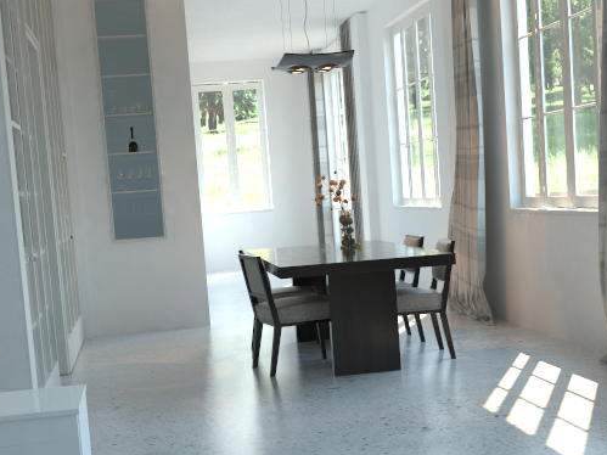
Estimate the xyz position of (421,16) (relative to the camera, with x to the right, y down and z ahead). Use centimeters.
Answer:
(119, -212, 1102)

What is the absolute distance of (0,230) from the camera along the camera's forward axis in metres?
5.13

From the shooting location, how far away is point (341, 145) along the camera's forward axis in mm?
15782

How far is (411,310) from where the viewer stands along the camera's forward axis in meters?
7.05

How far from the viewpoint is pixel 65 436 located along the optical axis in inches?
146

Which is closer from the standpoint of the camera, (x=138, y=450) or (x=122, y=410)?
(x=138, y=450)

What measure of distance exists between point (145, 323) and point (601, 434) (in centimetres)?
575

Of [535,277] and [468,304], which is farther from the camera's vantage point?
[468,304]

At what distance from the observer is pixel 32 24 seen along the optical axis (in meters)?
7.29

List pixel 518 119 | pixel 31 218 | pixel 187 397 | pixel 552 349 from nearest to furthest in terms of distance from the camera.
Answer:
pixel 31 218, pixel 187 397, pixel 552 349, pixel 518 119

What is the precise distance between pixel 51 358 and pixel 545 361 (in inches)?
120

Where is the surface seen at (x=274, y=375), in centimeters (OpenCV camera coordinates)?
(-19, 95, 689)

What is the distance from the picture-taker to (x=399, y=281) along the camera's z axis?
807 cm

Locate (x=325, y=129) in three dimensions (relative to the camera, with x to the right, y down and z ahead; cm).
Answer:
(33, -146, 1629)

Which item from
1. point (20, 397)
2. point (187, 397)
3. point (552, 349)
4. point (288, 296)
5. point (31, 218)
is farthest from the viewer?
point (288, 296)

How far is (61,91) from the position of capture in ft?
31.2

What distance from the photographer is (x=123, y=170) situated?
9.72 metres

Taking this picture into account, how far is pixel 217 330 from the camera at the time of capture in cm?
950

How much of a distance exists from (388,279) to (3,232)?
2566 millimetres

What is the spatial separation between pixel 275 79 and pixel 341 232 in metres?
9.50

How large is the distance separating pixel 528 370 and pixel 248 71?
37.1ft

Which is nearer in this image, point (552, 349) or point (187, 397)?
point (187, 397)

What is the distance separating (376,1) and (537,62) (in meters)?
4.75
